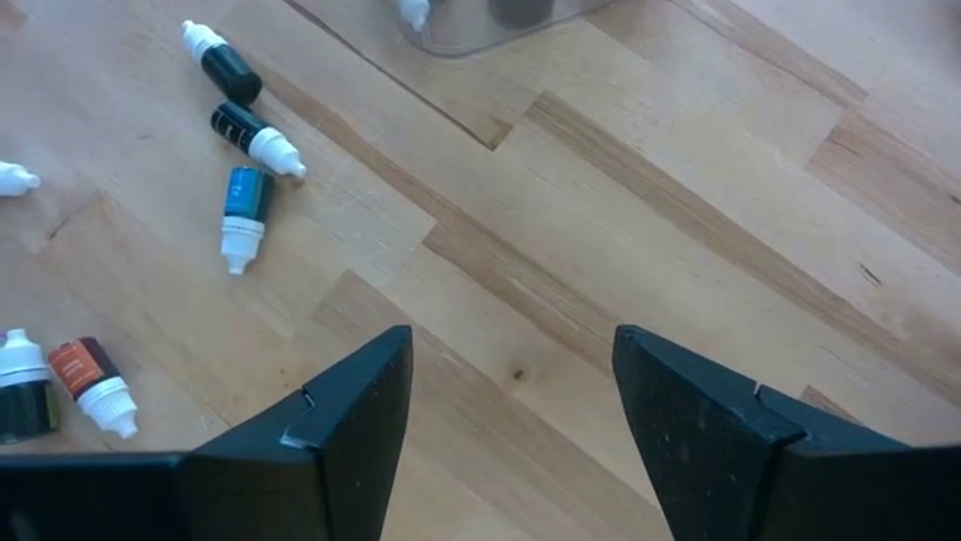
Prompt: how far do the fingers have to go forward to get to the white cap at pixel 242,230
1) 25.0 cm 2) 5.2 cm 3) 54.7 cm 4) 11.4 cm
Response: 4) 11.4 cm

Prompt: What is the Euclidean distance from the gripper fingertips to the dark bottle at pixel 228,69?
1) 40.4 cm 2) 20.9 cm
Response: 2) 20.9 cm

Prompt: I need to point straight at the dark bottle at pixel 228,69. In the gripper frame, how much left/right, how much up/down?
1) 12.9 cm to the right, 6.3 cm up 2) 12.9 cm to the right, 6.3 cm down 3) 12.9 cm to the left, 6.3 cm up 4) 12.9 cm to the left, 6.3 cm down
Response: 3) 12.9 cm to the left, 6.3 cm up

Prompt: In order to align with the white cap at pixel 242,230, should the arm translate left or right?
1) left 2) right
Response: 1) left

